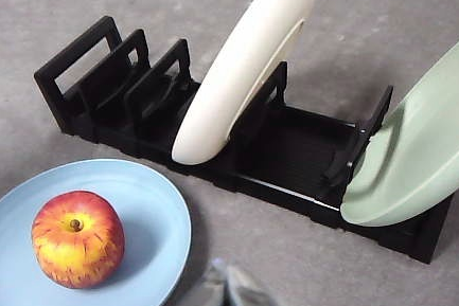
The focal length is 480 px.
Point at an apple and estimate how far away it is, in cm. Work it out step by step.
Pixel: (77, 233)
Edges: (63, 193), (93, 285)
Apparent size = √((93 - 63)² + (285 - 193)²) = 97 px
Actual size ≈ 7.6 cm
Distance from the camera = focal length × actual size / apparent size = 480 × 7.6 / 97 = 37.6 cm
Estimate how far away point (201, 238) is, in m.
0.42
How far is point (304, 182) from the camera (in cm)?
44.1
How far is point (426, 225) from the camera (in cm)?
35.2
